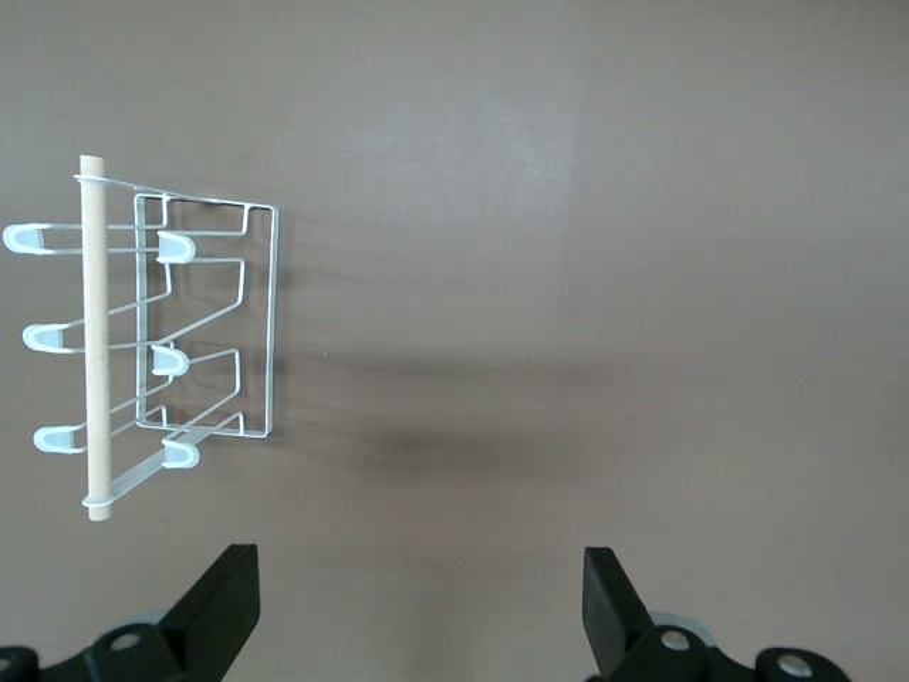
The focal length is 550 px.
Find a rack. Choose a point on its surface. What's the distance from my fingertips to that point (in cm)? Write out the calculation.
Where the fingertips would meet: at (424, 555), depth ≈ 16.4 cm
Rack: at (165, 245), depth ≈ 37.3 cm
Forward = object depth - fingertip depth = 37.3 - 16.4 = 20.9 cm
Right of the fingertips ≈ -19.0 cm
Down from the fingertips ≈ -13.2 cm
Straight-line distance = sqrt(forward^2 + right^2 + down^2) = sqrt(20.9^2 + (-19.0)^2 + (-13.2)^2) = 31.2 cm
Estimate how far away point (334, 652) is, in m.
0.605
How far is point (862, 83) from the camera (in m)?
0.490
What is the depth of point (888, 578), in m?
0.579
